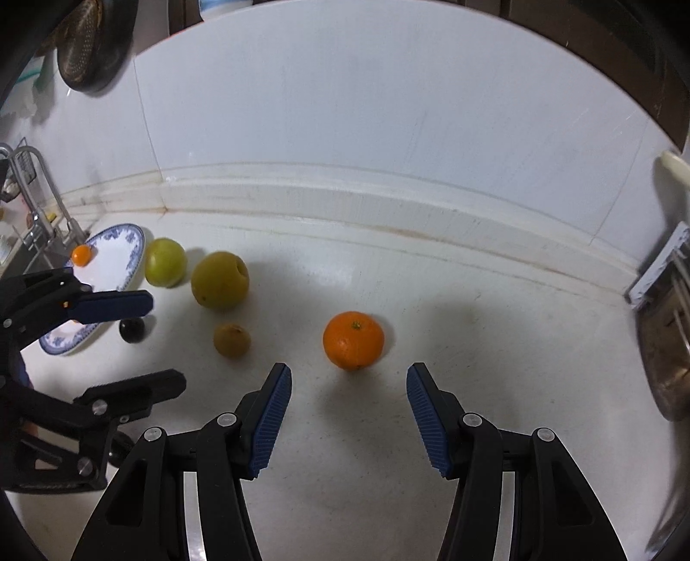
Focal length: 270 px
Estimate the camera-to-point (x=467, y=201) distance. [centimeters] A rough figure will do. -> The camera is 24 cm from point (x=467, y=201).
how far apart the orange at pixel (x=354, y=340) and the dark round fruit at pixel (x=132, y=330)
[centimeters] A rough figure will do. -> 19 cm or so.
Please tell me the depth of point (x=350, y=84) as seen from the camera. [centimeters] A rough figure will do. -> I'd estimate 18 cm.
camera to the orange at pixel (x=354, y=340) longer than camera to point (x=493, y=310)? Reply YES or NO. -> NO
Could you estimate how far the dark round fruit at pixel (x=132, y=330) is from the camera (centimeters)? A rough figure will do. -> 17 cm from the camera.
